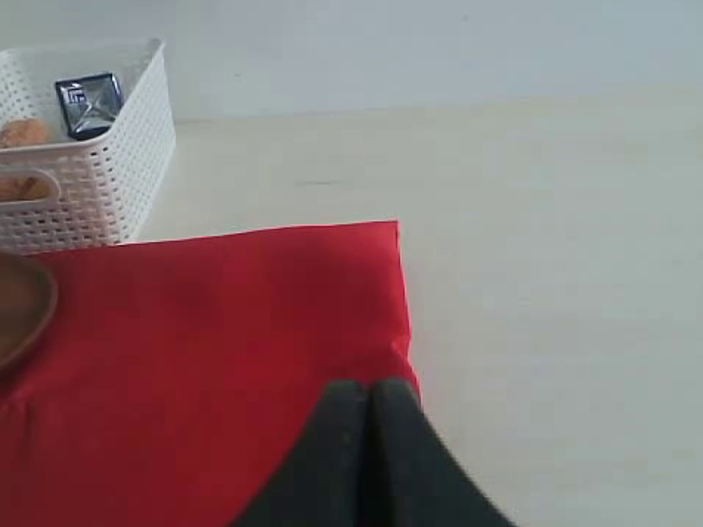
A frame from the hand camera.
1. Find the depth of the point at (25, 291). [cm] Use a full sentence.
The camera sees the point at (25, 291) at a depth of 45.2 cm.
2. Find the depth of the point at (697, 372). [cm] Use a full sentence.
The camera sees the point at (697, 372) at a depth of 37.3 cm.
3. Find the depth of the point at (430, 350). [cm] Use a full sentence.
The camera sees the point at (430, 350) at a depth of 40.1 cm.
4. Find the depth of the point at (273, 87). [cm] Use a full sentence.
The camera sees the point at (273, 87) at a depth of 67.5 cm.
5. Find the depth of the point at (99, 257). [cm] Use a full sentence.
The camera sees the point at (99, 257) at a depth of 47.6 cm.
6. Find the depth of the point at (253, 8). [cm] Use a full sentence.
The camera sees the point at (253, 8) at a depth of 63.1 cm.
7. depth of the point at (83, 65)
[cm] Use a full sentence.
The picture puts the point at (83, 65) at a depth of 63.4 cm.
